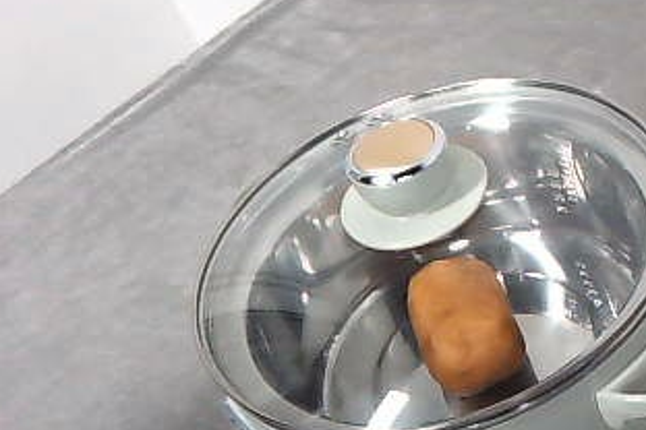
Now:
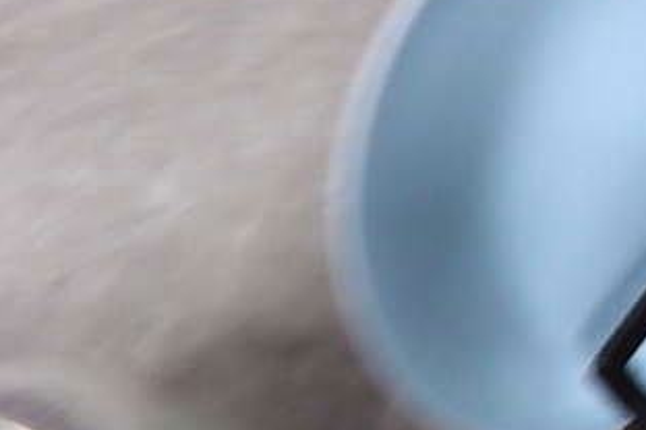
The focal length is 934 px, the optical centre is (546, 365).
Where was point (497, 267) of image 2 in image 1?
out of view
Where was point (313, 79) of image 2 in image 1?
out of view
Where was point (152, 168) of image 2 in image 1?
[589, 78]
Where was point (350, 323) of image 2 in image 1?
out of view
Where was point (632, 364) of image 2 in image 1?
out of view
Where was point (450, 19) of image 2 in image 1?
out of view
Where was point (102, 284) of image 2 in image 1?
hidden
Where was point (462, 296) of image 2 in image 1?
out of view
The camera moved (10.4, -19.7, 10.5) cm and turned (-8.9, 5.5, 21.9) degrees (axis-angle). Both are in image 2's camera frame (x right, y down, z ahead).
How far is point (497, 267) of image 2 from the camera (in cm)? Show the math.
Same point in image 1: out of view, so can't triangulate
Estimated depth ≈ 35.1 cm
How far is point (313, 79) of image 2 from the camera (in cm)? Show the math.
Same point in image 1: out of view, so can't triangulate
Estimated depth ≈ 56.9 cm
